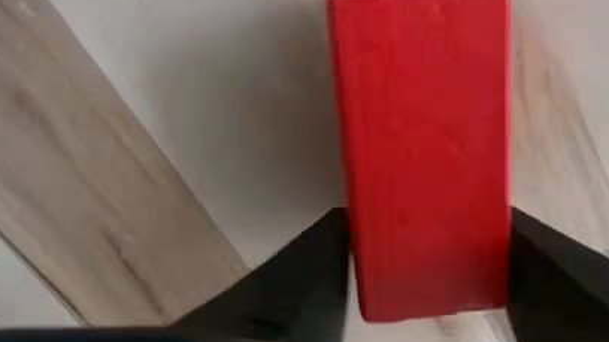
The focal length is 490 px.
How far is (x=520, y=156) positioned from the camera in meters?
0.108

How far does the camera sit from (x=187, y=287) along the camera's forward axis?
4.95 inches

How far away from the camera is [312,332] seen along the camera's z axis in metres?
0.072

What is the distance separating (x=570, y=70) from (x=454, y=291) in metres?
0.057

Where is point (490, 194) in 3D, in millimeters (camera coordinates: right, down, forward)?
(32, 4, 80)

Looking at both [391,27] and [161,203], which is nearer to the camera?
[391,27]

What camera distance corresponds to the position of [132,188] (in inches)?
4.62

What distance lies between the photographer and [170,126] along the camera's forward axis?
112 mm

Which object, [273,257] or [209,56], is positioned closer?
[273,257]

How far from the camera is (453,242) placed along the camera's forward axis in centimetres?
8.3

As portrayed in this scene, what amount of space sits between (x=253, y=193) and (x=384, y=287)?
4.2cm

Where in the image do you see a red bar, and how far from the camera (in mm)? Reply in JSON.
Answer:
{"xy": [421, 142], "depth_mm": 78}

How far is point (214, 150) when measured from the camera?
0.370 feet

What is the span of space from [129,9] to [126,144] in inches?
1.14

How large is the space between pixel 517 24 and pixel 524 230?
0.045 meters

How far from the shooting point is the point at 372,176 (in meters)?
0.081

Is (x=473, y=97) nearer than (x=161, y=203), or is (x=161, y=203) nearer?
(x=473, y=97)

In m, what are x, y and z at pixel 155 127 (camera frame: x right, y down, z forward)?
(-0.032, -0.010, 0.112)
